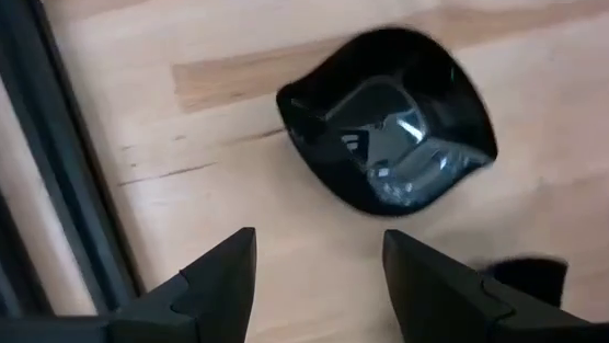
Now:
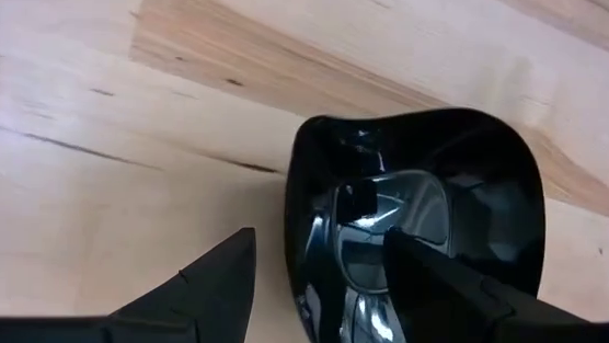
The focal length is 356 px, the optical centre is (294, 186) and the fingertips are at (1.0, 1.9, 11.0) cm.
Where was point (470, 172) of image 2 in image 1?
[402, 66]
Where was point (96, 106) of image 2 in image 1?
[182, 145]
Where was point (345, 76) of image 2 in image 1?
[289, 56]
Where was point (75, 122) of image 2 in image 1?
[176, 158]
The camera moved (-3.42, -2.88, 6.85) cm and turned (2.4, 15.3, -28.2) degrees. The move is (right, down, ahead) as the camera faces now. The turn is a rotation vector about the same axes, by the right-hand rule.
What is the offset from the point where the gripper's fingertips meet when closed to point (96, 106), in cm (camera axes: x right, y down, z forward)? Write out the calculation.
Match in image 1: (182, 145)
Lens distortion: small
With the camera's turn undone = (182, 145) rotated by (-2.4, -15.3, 28.2) degrees = (105, 77)
Parallax in y = 77 - 106 = -29 px
Pixels from centre = 77 - 186 = -109 px
Depth = (focal length × move down - pixels from centre × move ahead) / parallax = (356 × (-2.88) - (-109) × 6.85) / (-29) = (-1025.28 - (-746.65)) / (-29) = -278.63 / (-29) = 9.6 cm
Right of the camera = (x - centre x) × depth / focal length = (96 - 294) × 9.6 / 356 = -5.3 cm
Down from the camera = (y - centre y) × depth / focal length = (106 - 186) × 9.6 / 356 = -2.2 cm
Offset = (right, down, depth) - fingertips = (-5.3, -2.2, 9.6) - (1.0, 1.9, 11.0) = (-6.3, -4.1, -1.4) cm
Between the fingers? no
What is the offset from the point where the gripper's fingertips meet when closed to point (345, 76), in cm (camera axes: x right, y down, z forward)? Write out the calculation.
Match in image 1: (289, 56)
Lens distortion: small
With the camera's turn undone = (289, 56) rotated by (-2.4, -15.3, 28.2) degrees = (256, 60)
Parallax in x = 256 - 345 = -89 px
Pixels from centre = 256 - 294 = -38 px
Depth = (focal length × move right - pixels from centre × move ahead) / parallax = (356 × (-3.42) - (-38) × 6.85) / (-89) = (-1217.52 - (-260.3)) / (-89) = -957.22 / (-89) = 10.8 cm
Right of the camera = (x - centre x) × depth / focal length = (345 - 294) × 10.8 / 356 = 1.5 cm
Down from the camera = (y - centre y) × depth / focal length = (76 - 186) × 10.8 / 356 = -3.3 cm
Offset = (right, down, depth) - fingertips = (1.5, -3.3, 10.8) - (1.0, 1.9, 11.0) = (0.5, -5.2, -0.2) cm
Between the fingers? no
